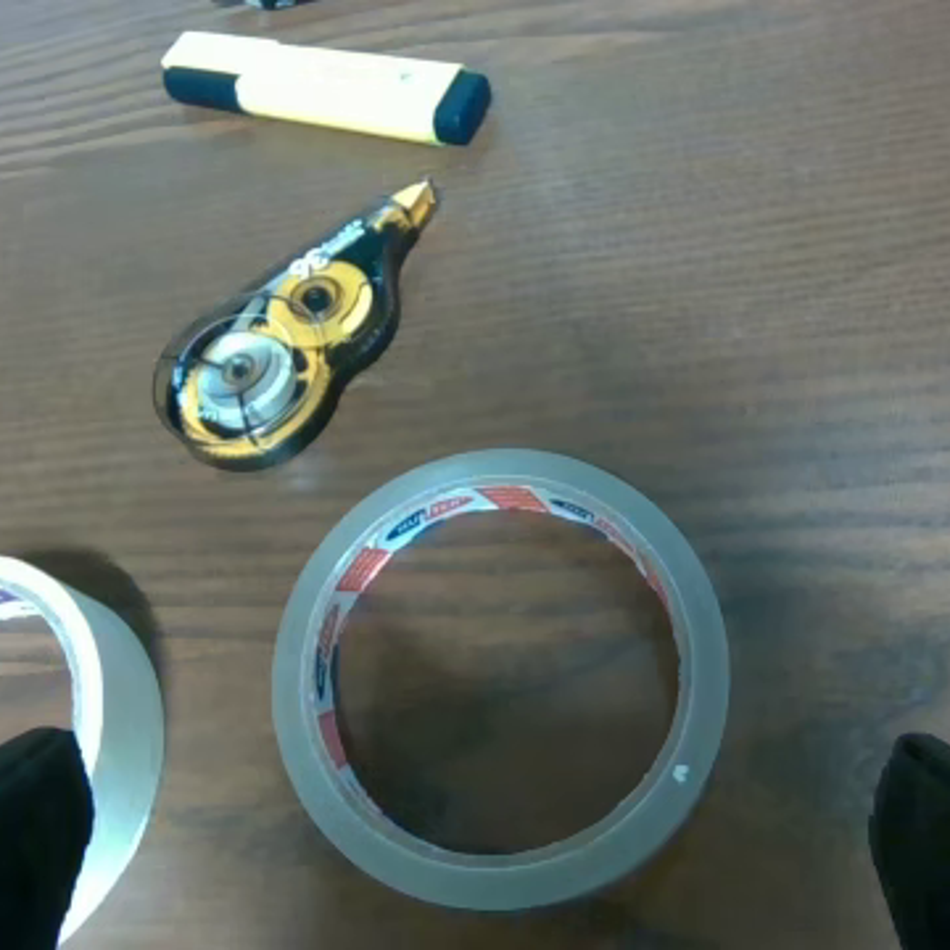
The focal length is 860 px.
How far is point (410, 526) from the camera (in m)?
0.20
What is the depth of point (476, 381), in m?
0.22
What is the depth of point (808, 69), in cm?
24.3
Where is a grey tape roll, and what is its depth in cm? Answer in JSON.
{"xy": [505, 478], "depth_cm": 19.3}
